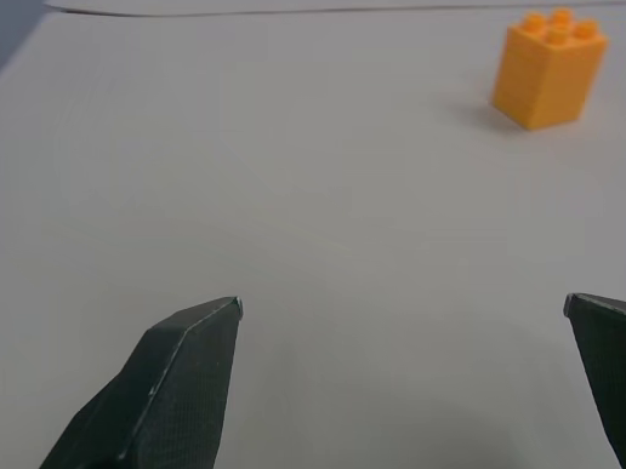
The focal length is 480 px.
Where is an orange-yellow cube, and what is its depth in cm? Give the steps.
Pixel: (548, 70)
Edge pixels: (525, 128), (567, 10)
Span in the image = sqrt((567 - 525)^2 + (128 - 10)^2) = 125 px
Physical span ≈ 4.9 cm
Distance from the camera = focal length * physical span / span in the image = 480 * 4.9 / 125 = 18.8 cm
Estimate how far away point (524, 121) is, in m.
0.205
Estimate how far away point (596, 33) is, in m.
0.191
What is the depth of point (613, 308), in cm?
8.5
